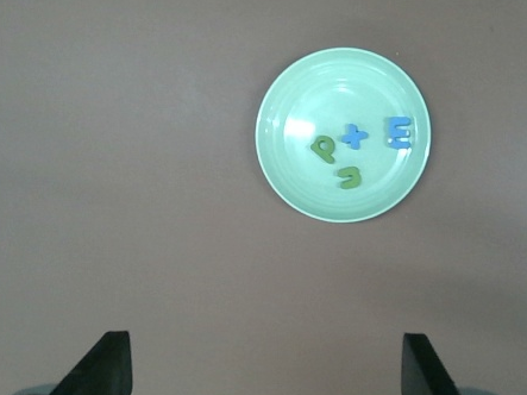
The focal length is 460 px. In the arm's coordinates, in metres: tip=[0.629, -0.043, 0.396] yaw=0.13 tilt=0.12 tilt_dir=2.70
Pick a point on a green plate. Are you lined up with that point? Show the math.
Green plate: at (337, 174)
Spot straight below the gripper: (321, 227)
Error right in the image ≈ 0.022 m
Error up in the image ≈ 0.065 m
Image right, in the arm's axes = (cos(yaw), sin(yaw)) = (cos(0.13), sin(0.13)) = (0.992, 0.130)
Image up, in the arm's axes = (-sin(yaw), cos(yaw)) = (-0.130, 0.992)
Move = error right × image right + error up × image up = 0.022 × (0.992, 0.130) + 0.065 × (-0.130, 0.992) = (0.013, 0.067) m
Target = tip + move = (0.629, -0.043) + (0.013, 0.067) = (0.642, 0.024) m
Length of the move = √(0.013² + 0.067²) = 0.068 m
Lined up (within 0.02 m)? 0.068 ≥ 0.02, so no
